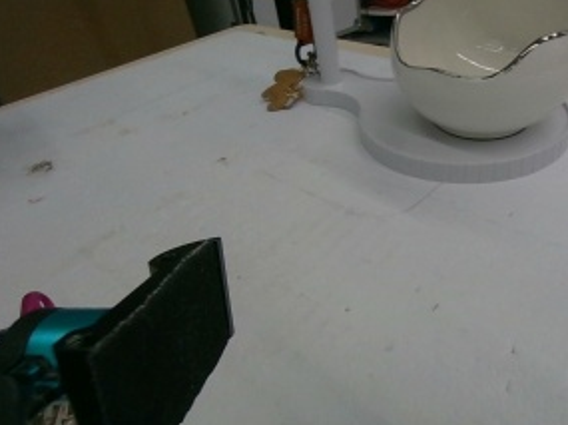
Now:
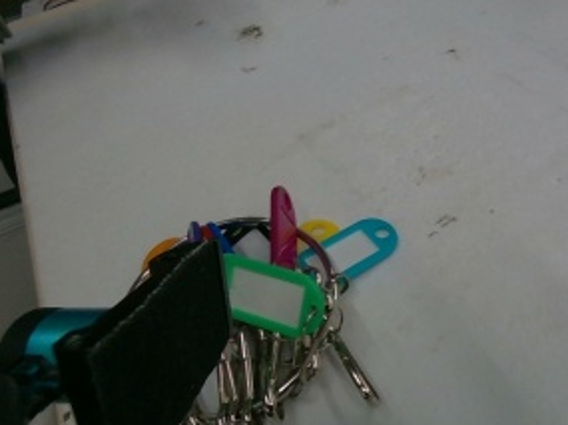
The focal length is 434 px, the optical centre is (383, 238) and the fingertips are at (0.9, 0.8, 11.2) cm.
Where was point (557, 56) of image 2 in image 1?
[303, 151]
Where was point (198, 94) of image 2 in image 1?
out of view
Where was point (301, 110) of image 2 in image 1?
[84, 228]
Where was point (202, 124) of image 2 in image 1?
out of view
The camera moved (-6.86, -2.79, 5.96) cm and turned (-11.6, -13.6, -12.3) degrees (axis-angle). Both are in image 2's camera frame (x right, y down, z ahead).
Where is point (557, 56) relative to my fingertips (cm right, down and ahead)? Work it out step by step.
In image 1: (303, 151)
Lens distortion: small
Corrected for the turn = (303, 151) rotated by (11.6, 13.6, 12.3) degrees = (436, 51)
Disparity in x = 436 - 557 = -121 px
Pixels from centre = 436 - 383 = 53 px
Depth = (focal length × move right - pixels from centre × move ahead) / disparity = (434 × (-6.86) - 53 × 5.96) / (-121) = (-2977.24 - 315.88) / (-121) = -3293.12 / (-121) = 27.2 cm
Right of the camera = (x - centre x) × depth / focal length = (557 - 383) × 27.2 / 434 = 10.9 cm
Down from the camera = (y - centre y) × depth / focal length = (56 - 238) × 27.2 / 434 = -11.4 cm
From the fingertips = (right, down, depth) - fingertips = (10.9, -11.4, 27.2) - (0.9, 0.8, 11.2) = (10.0, -12.2, 16.0) cm
Between the fingers? no
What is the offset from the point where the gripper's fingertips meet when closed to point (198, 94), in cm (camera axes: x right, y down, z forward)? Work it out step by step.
In image 1: out of view, so can't triangulate
Depth by eye ≈ 28.0 cm
Right of the camera ≈ -12.1 cm
Down from the camera ≈ -9.3 cm
From the fingertips = (right, down, depth) - fingertips = (-12.1, -9.3, 28.0) - (0.9, 0.8, 11.2) = (-13.0, -10.1, 16.8) cm
Between the fingers? no
